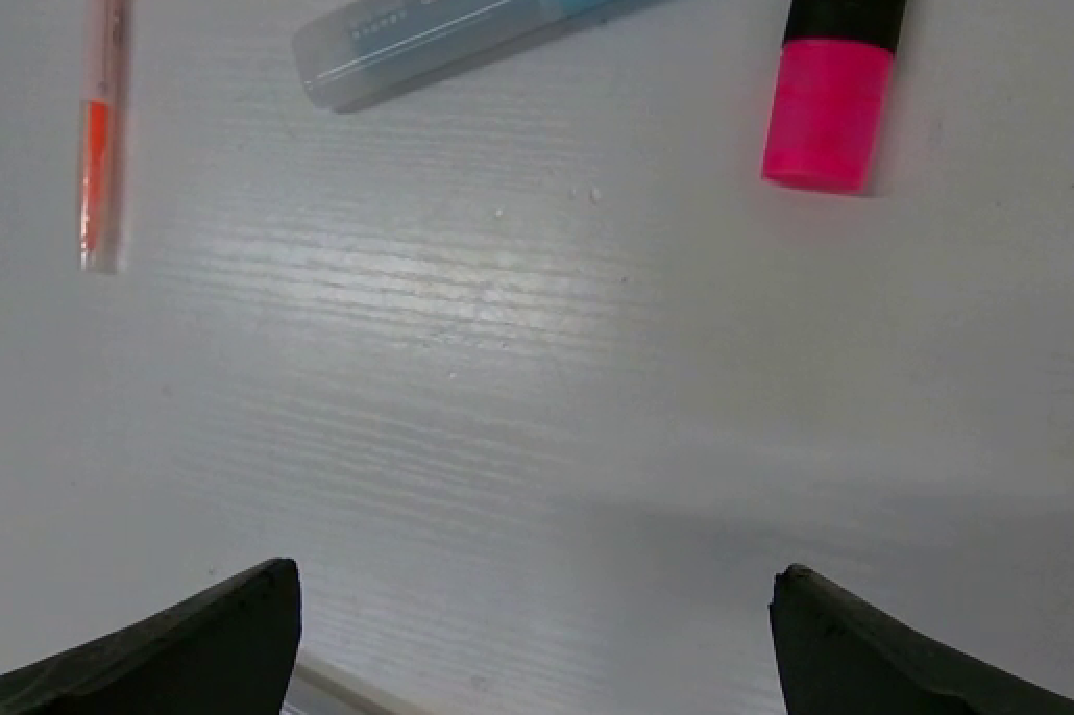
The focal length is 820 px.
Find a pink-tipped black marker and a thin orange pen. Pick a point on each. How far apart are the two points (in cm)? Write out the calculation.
Pink-tipped black marker: at (845, 23), depth: about 19.6 cm
Thin orange pen: at (99, 242), depth: about 26.5 cm
Gap in the image plane: about 22.3 cm
Depth gap = 26.5 - 19.6 = 6.9 cm
Total distance = sqrt(gap in the image plane^2 + depth gap^2) = sqrt(22.3^2 + 6.9^2) = 23.3 cm
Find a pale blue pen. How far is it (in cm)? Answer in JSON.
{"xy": [413, 28], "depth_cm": 22.4}
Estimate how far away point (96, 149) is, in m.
0.258
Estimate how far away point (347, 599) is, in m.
0.267
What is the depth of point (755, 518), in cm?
23.5
